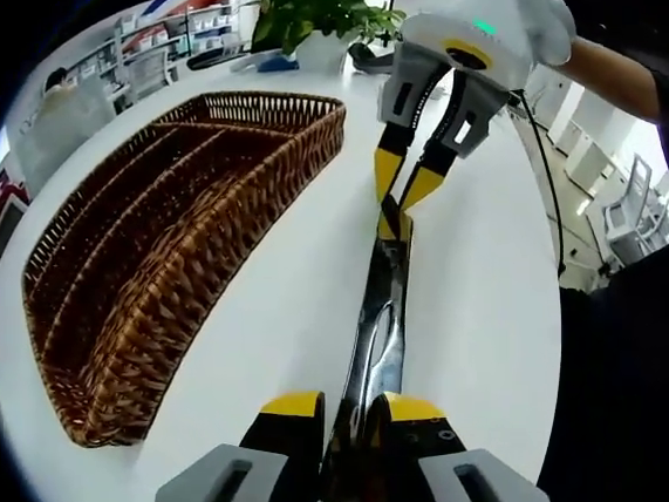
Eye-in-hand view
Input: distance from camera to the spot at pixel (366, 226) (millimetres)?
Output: around 186 millimetres
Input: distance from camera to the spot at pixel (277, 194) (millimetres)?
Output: around 175 millimetres
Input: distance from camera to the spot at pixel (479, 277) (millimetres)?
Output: around 163 millimetres
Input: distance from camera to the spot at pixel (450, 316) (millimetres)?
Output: around 143 millimetres
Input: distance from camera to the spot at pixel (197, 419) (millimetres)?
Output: around 98 millimetres
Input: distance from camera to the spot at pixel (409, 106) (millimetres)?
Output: around 149 millimetres
